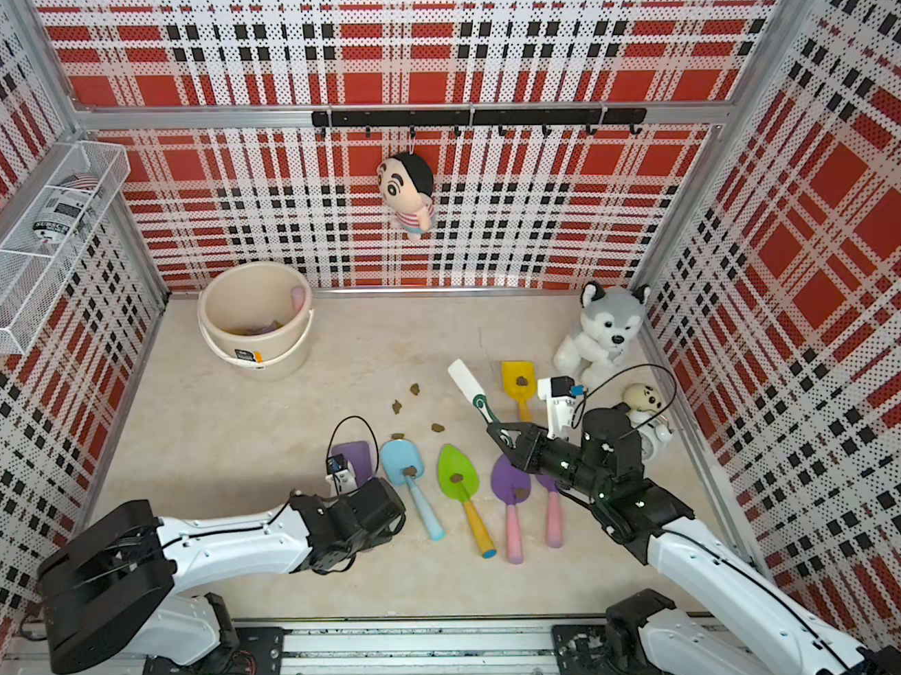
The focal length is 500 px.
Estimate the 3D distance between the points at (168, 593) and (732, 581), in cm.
53.3
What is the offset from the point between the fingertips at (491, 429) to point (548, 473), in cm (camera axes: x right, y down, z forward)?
5.9, 4.4, -9.7
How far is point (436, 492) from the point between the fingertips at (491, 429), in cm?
19.7
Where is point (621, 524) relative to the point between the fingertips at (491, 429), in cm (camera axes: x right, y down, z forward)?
10.7, 7.5, -21.0
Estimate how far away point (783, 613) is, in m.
0.460
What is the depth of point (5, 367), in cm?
76.4
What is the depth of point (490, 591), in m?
0.804
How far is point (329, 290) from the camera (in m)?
1.309
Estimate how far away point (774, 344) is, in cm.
85.4
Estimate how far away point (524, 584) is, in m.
0.817
